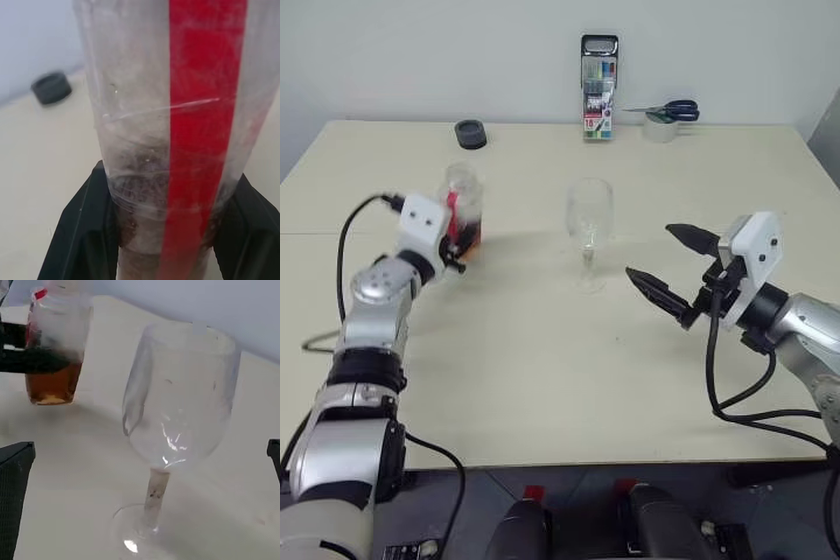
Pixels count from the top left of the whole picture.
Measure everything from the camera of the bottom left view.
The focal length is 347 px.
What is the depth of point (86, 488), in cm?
32.3
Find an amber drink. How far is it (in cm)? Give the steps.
Position in the image: (52, 383)
Edges: (27, 334), (85, 342)
Apparent span = sqrt((85 - 27)^2 + (342 - 334)^2) = 59 px
Actual span ≈ 5.9 cm
Depth = focal length * actual span / apparent span = 347 * 5.9 / 59 = 34.7 cm
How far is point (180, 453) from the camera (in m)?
0.202
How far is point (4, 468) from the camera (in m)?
0.078
